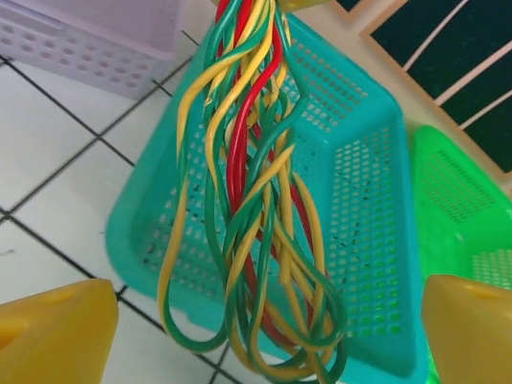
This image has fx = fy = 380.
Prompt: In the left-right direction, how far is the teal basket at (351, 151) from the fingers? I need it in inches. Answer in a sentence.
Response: The sideways correction needed to align the end effector with the teal basket at (351, 151) is 4.6 inches to the right.

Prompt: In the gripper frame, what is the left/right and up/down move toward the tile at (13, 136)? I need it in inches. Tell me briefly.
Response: Move 7.8 inches to the left and 1.8 inches down.

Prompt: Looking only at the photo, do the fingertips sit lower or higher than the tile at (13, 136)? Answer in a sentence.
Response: The fingertips are lower in the photo.

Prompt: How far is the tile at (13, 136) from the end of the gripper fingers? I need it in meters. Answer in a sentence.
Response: The distance from the fingertips to the tile at (13, 136) is 0.290 meters.

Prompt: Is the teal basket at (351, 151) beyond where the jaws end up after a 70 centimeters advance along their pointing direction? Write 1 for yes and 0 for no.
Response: 0

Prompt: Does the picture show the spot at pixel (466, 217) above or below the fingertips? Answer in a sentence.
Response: In the picture, the spot at pixel (466, 217) is above the fingertips.

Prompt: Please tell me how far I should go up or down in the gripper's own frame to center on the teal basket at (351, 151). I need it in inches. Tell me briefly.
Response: It's 5.6 inches down.

